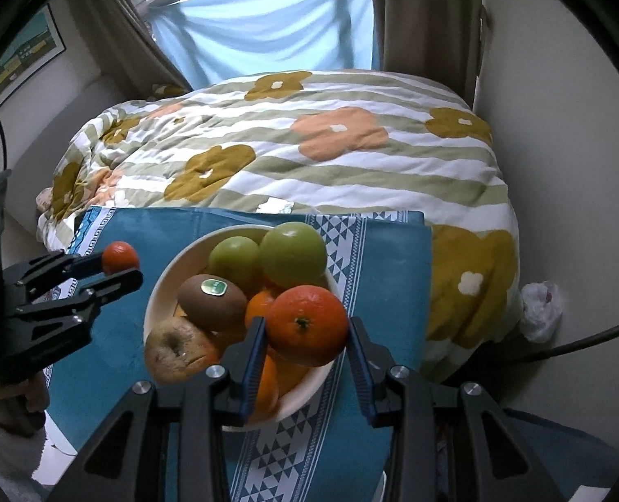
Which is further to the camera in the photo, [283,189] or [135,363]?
[283,189]

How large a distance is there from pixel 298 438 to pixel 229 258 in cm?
17.5

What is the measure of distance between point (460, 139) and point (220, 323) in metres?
0.73

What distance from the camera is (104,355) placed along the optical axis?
0.23 metres

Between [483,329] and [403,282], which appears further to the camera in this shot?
[483,329]

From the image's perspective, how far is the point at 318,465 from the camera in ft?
0.52

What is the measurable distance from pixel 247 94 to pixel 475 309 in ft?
3.61

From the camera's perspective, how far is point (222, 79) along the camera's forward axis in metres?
1.24

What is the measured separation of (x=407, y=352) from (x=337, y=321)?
0.421 ft

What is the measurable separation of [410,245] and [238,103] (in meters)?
0.96

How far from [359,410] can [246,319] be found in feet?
0.41

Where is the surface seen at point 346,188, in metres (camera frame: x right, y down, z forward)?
(0.086, -0.144, 0.562)

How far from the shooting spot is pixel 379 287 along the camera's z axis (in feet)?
0.76

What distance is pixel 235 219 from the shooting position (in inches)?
12.25

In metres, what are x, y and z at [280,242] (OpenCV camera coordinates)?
(-0.022, -0.007, 0.191)

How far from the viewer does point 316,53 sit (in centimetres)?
105.3

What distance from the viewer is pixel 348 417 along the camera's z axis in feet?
0.58

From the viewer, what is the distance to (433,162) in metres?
0.55

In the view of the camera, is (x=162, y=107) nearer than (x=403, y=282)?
No

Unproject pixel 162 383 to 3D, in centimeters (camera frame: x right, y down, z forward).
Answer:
(-11.6, 10.4, 15.4)

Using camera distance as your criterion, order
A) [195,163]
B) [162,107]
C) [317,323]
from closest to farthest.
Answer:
[317,323]
[195,163]
[162,107]

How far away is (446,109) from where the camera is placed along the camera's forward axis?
2.231 feet

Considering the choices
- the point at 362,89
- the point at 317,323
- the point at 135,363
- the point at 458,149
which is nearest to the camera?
the point at 317,323
